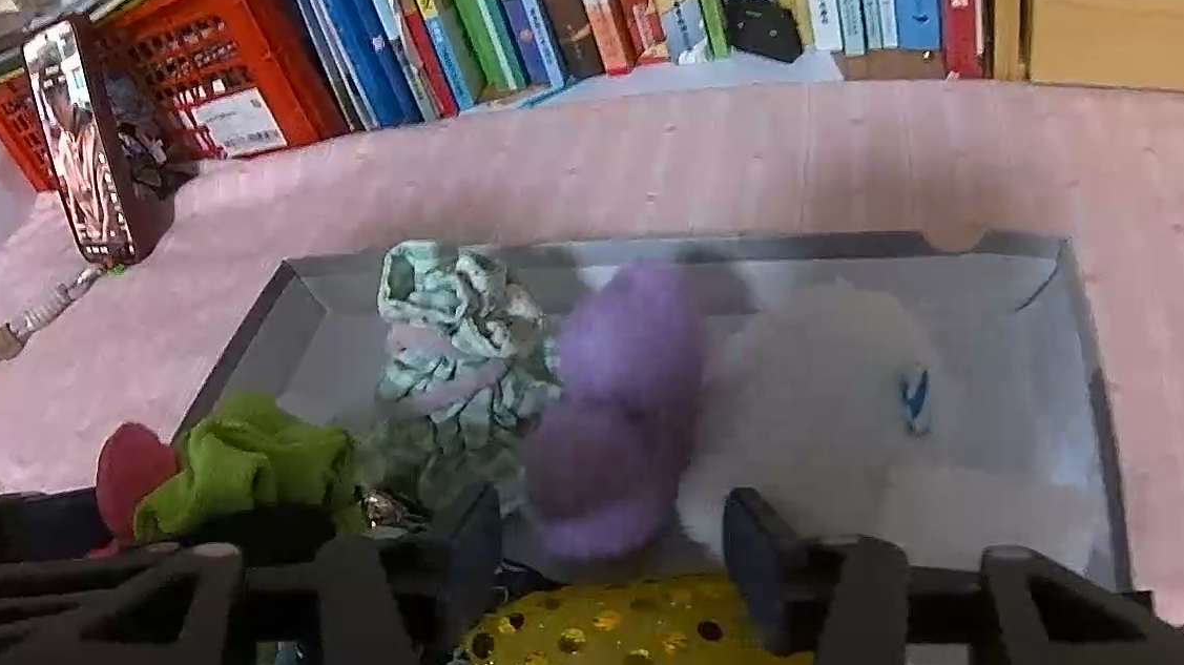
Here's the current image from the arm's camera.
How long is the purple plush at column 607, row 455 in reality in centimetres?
I'd guess 7.6 cm.
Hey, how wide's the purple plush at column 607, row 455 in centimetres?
3.3 cm or so.
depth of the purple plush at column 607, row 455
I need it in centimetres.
Around 17.9 cm.
